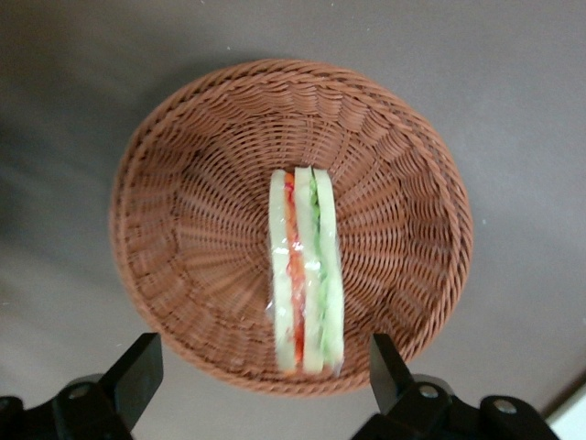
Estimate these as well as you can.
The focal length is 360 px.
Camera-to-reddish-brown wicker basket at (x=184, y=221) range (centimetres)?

33.3

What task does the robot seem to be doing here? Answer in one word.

picking

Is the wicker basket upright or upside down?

upright

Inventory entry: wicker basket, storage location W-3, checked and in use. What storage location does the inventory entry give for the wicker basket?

The storage location is W-3.

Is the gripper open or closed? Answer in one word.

open

